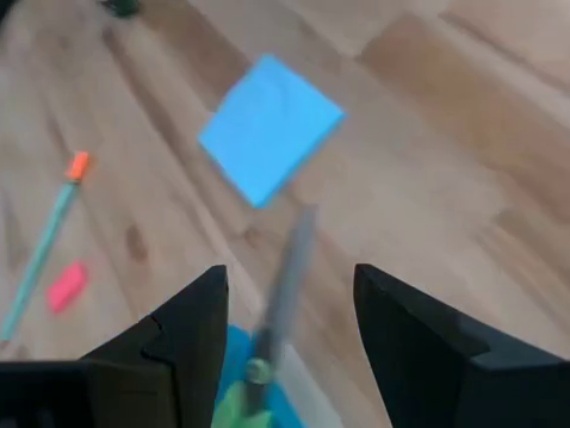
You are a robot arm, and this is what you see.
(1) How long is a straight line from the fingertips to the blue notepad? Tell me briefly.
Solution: The blue notepad is 15.1 cm away.
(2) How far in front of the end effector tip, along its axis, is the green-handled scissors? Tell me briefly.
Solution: Approx. 4.4 cm.
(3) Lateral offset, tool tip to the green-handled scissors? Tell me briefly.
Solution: It's 1.8 cm to the left.
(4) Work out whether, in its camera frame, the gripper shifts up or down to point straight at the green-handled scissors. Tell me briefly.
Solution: Move down in the image.
